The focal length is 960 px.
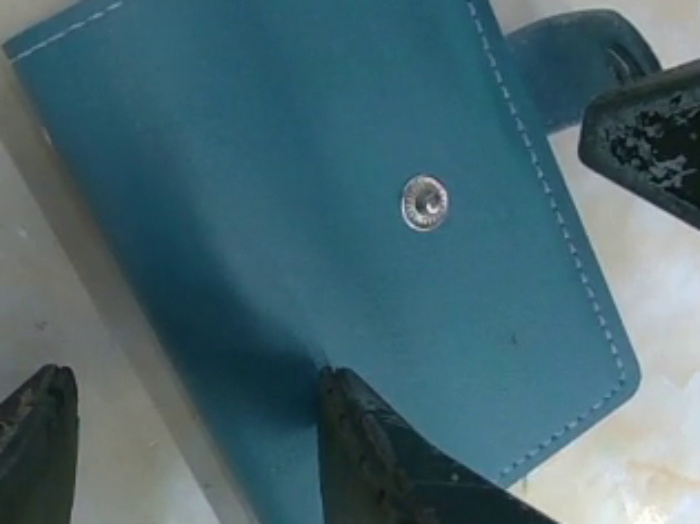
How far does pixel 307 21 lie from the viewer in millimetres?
145

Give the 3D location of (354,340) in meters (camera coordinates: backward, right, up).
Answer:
(-0.155, 0.000, -0.013)

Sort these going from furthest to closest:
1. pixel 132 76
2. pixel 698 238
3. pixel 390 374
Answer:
pixel 698 238 → pixel 390 374 → pixel 132 76

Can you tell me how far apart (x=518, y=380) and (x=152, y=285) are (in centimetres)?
6.5

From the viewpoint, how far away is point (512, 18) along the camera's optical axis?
19.7 centimetres

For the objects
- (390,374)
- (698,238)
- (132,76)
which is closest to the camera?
(132,76)

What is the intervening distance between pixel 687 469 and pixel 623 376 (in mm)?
58

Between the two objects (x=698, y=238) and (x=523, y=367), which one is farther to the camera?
(x=698, y=238)

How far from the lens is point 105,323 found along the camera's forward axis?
15.3cm

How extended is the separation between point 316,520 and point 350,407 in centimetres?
4.2

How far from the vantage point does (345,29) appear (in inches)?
5.80

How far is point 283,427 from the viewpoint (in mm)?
154

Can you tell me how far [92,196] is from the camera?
5.37 inches

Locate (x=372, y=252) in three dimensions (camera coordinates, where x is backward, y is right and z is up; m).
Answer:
(-0.154, 0.003, 0.002)

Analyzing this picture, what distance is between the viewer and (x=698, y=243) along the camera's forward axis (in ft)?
0.739

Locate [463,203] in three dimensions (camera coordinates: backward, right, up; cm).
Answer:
(-15.9, 1.7, 0.9)

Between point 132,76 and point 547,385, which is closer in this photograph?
point 132,76

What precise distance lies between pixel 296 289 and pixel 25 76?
2.04 inches

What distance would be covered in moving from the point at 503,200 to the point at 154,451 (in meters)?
0.071

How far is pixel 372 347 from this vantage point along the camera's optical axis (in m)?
0.156

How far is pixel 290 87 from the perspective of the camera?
0.474ft

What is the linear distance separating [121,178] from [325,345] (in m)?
0.042

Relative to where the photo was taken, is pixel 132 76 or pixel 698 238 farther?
pixel 698 238
